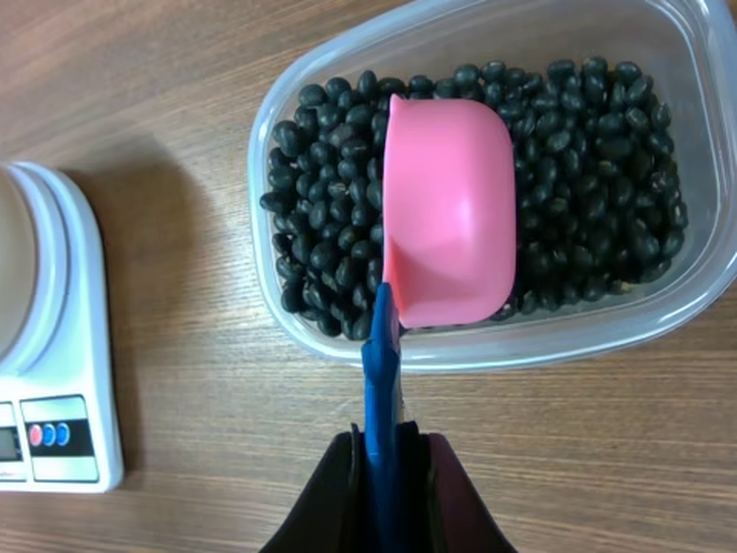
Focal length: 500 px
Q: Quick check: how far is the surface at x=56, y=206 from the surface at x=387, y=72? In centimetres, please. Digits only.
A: 24.1
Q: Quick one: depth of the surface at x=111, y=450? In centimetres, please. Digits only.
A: 30.8
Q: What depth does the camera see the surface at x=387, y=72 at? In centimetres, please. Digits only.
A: 18.3
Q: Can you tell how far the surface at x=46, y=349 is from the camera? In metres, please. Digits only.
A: 0.319
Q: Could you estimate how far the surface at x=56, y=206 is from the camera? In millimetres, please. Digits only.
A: 315
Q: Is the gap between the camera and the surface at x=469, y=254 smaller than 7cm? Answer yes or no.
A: No.
